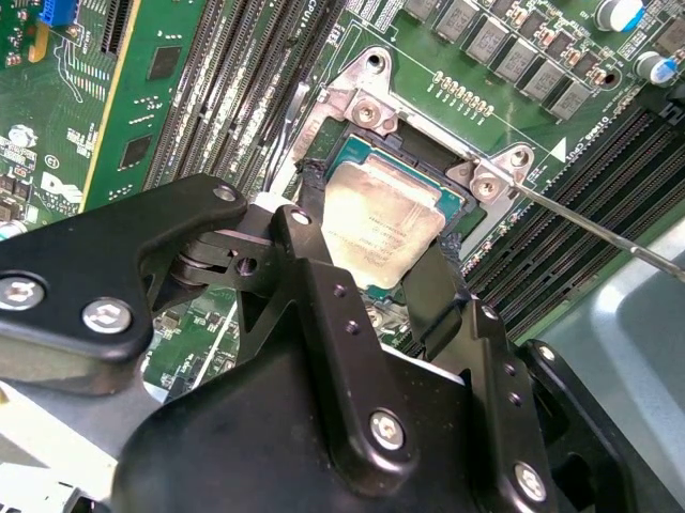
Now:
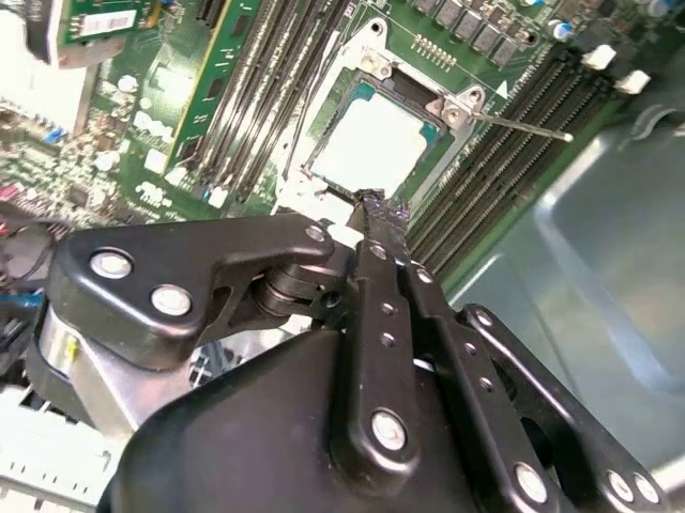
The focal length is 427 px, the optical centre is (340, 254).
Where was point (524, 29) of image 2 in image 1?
[601, 65]
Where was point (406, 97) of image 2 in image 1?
[418, 160]
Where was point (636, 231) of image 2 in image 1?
out of view
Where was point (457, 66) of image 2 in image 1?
[495, 117]
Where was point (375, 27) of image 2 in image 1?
[373, 60]
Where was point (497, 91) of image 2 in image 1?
[551, 152]
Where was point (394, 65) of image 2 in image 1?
[401, 117]
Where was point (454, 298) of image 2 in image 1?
hidden
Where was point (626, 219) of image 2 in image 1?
out of view
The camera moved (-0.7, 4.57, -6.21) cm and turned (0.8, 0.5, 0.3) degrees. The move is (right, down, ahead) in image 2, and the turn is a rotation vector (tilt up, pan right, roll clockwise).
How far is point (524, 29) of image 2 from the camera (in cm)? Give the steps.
In image 1: (601, 65)
Lens distortion: small
Without the rotation = (601, 65) rotated by (-0.8, -0.5, -0.3) degrees = (593, 72)
Parallax in x = 593 − 524 = 69 px
Pixels from centre = 593 − 340 = 253 px
Depth = (focal length × move right − pixels from centre × move ahead) / parallax = (427 × (-0.7) − 253 × (-6.21)) / 69 = (-298.9 − (-1571.13)) / 69 = 1272.23 / 69 = 18.4 cm
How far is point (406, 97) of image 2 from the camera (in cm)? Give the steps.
In image 1: (418, 160)
Lens distortion: small
Without the rotation = (418, 160) rotated by (-0.8, -0.5, -0.3) degrees = (413, 166)
Parallax in y = 166 − 97 = 69 px
Pixels from centre = 166 − 254 = -88 px
Depth = (focal length × move down − pixels from centre × move ahead) / parallax = (427 × 4.57 − (-88) × (-6.21)) / 69 = (1951.39 − 546.48) / 69 = 1404.91 / 69 = 20.4 cm
